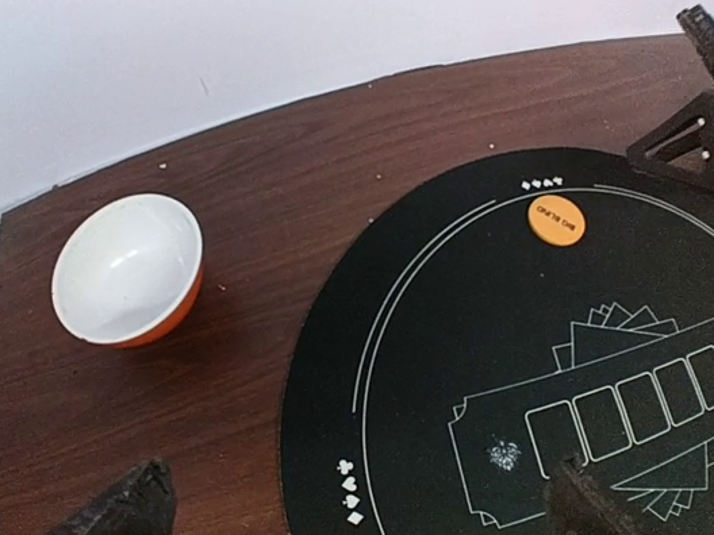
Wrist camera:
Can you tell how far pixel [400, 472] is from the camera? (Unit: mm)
Roughly 255 mm.
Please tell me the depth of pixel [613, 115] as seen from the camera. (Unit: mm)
Looks like 417 mm.
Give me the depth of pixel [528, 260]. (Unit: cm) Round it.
33 cm.
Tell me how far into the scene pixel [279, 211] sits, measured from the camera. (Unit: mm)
I'd estimate 365 mm.
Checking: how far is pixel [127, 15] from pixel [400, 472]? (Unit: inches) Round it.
Just about 16 in.
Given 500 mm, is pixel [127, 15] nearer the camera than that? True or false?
true
